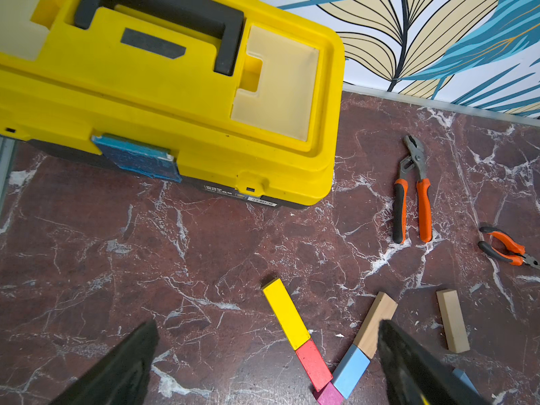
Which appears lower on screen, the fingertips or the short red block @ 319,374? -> the short red block @ 319,374
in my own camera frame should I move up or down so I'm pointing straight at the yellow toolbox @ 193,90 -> up
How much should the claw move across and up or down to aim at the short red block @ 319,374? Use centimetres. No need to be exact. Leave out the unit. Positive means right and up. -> [+8, -26]
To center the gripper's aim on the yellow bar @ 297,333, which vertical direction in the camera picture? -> down
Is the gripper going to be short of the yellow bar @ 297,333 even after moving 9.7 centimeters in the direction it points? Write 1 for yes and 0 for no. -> 1
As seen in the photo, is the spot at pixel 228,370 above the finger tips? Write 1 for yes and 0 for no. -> 0
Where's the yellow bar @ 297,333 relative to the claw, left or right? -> right
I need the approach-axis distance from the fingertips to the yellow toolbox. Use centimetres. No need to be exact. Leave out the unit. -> 14
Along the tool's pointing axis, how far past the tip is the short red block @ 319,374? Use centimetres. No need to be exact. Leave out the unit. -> 12
